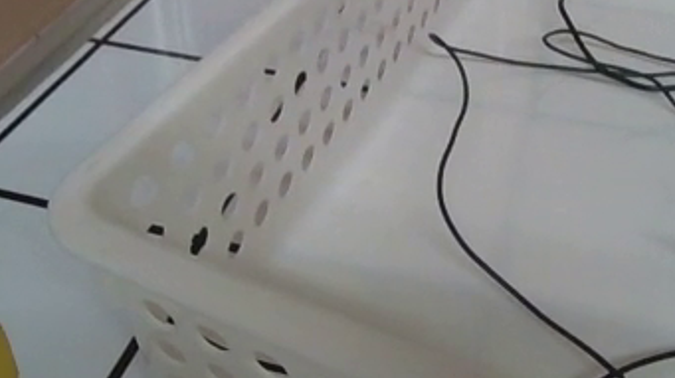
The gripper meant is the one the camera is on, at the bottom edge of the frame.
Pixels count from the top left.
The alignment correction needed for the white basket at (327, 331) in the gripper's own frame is 13 mm to the left and 32 mm down.
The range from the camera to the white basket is 141 mm.
